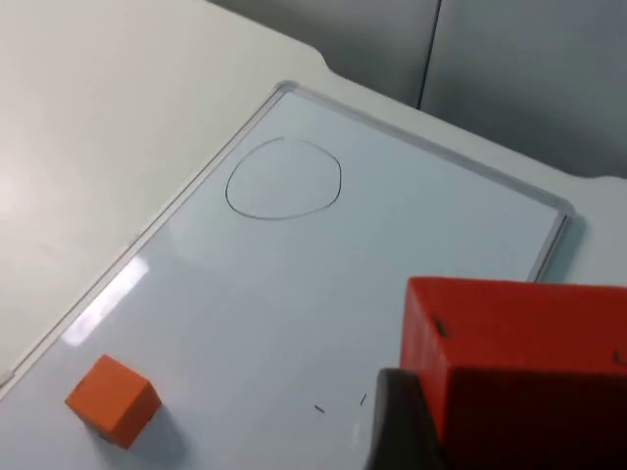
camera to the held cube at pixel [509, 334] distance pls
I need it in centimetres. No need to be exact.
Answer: 10 cm
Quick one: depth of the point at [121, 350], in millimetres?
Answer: 573 mm
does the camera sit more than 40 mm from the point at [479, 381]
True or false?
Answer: True
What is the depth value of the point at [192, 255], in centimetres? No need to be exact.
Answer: 63 cm
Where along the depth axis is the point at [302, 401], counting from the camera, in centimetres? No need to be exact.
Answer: 54 cm
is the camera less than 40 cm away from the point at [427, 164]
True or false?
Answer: False
